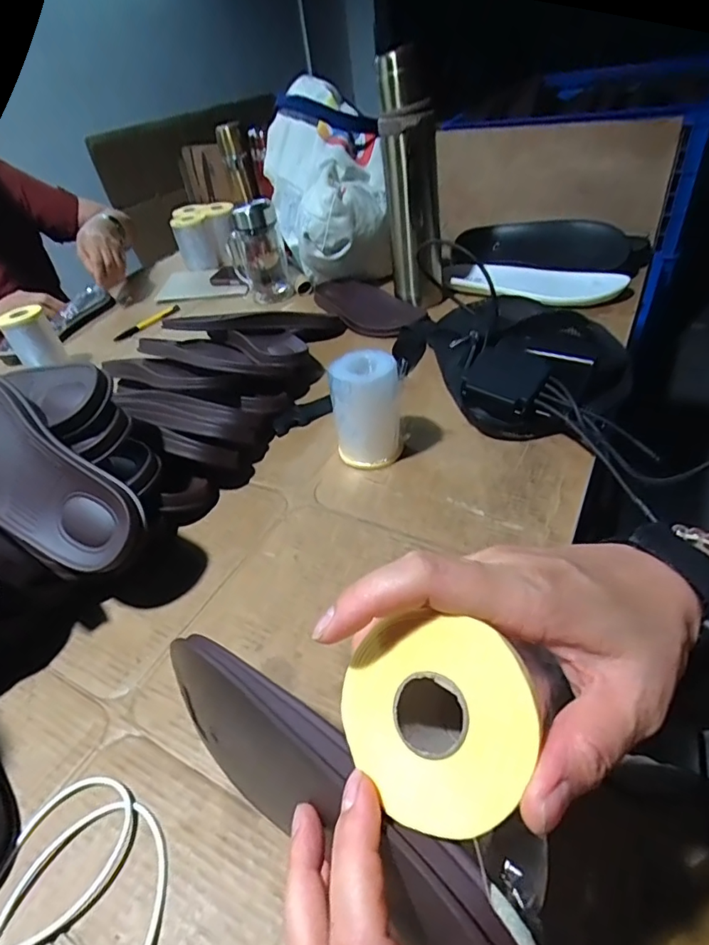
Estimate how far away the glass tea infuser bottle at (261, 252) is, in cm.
92.8
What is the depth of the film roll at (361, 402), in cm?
52.5
